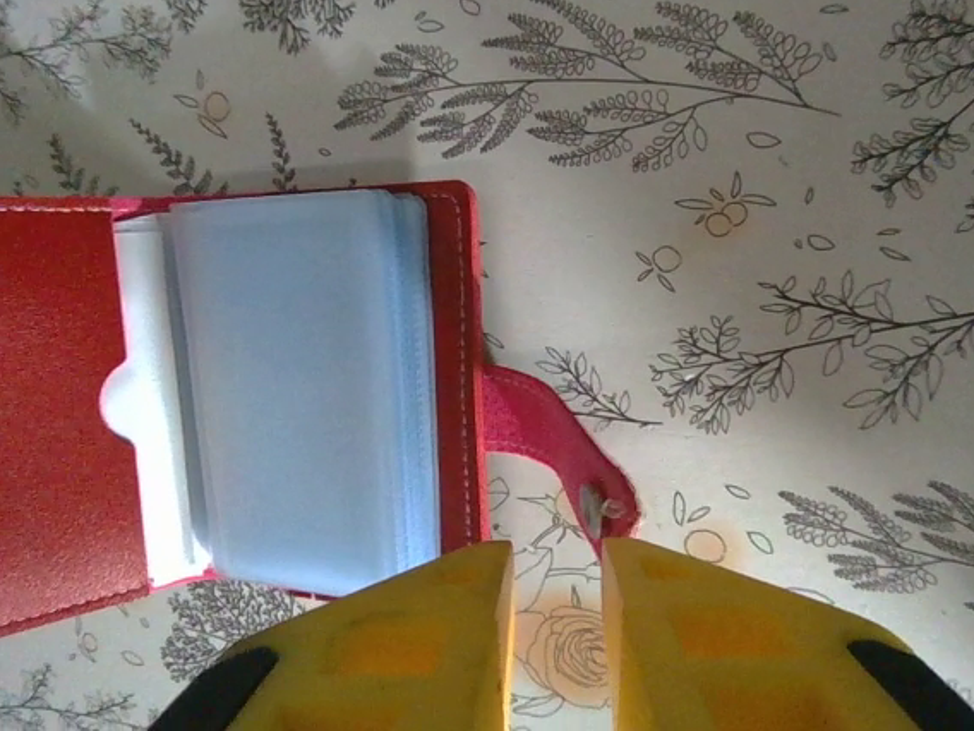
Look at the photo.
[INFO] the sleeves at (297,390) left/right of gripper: left
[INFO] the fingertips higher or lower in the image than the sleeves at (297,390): lower
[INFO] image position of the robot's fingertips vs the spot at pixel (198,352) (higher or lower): lower
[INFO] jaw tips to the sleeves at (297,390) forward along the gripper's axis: 6.5 cm
